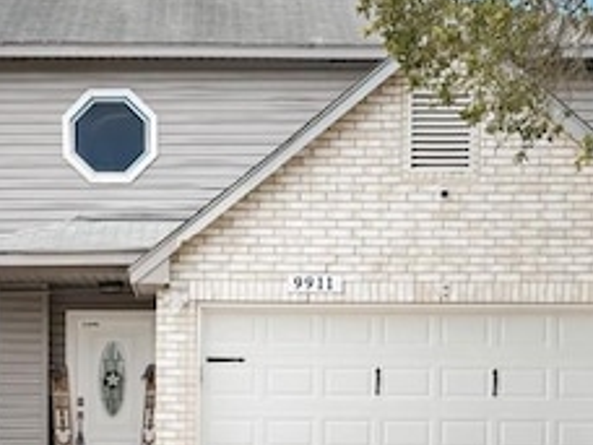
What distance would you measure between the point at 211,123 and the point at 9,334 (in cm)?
371

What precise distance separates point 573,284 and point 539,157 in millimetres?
1379

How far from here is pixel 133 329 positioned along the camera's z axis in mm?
15526

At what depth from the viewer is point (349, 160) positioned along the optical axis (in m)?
13.2

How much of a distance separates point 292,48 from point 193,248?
149 inches

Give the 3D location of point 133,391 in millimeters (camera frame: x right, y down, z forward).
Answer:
(-2067, 2147, 15472)

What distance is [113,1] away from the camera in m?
16.9

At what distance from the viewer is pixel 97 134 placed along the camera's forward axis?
1582 centimetres

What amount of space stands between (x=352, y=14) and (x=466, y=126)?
424 centimetres

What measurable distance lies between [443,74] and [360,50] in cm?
307

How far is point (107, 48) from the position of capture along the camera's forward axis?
15.5 metres

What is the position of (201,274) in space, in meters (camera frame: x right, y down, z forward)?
(-1.01, 0.55, 12.98)

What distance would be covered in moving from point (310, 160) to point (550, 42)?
2.64 metres

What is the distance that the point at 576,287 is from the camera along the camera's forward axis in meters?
13.2

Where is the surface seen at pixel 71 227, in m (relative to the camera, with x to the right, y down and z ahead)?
(-2.78, 0.06, 15.11)

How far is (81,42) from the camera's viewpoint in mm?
15499

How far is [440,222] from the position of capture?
13.2m

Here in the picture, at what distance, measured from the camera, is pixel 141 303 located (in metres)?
15.5

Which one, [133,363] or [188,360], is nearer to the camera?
[188,360]
